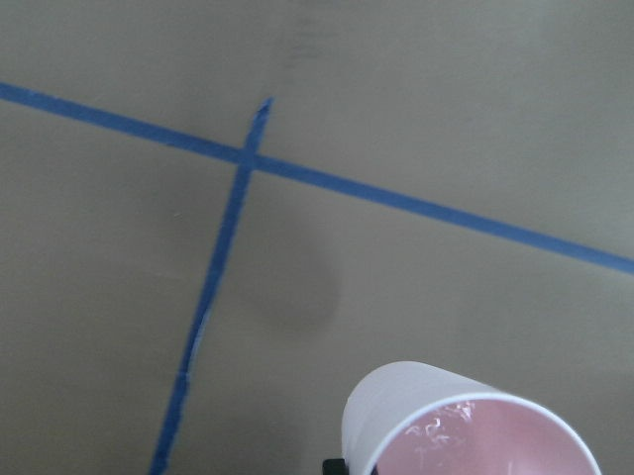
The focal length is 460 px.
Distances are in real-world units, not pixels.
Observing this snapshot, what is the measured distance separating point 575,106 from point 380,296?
0.631ft

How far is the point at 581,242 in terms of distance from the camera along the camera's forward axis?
0.32 metres

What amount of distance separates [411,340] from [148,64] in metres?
0.24

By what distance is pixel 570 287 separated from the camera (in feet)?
1.04

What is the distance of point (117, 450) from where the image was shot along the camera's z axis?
27.5 centimetres

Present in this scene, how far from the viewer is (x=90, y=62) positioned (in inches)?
11.04

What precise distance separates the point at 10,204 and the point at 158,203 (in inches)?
3.36

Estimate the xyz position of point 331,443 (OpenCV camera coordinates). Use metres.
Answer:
(0.009, 0.129, 0.292)

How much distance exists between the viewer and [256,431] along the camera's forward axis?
28.7 centimetres

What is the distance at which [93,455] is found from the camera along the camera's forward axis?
10.76 inches

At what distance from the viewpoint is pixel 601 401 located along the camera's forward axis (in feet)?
1.04

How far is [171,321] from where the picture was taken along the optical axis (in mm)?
282

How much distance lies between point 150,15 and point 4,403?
249 millimetres

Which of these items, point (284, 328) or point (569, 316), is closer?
point (284, 328)

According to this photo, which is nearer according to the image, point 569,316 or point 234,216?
point 234,216

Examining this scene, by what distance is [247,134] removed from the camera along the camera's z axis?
0.29m

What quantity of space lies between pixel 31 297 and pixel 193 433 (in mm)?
127

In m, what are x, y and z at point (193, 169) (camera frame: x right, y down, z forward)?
(-0.077, -0.044, 0.287)

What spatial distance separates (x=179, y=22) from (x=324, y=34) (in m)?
0.09

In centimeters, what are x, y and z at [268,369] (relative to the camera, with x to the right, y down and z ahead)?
(-3.0, 8.1, 28.9)

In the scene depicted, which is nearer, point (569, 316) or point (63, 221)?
point (63, 221)
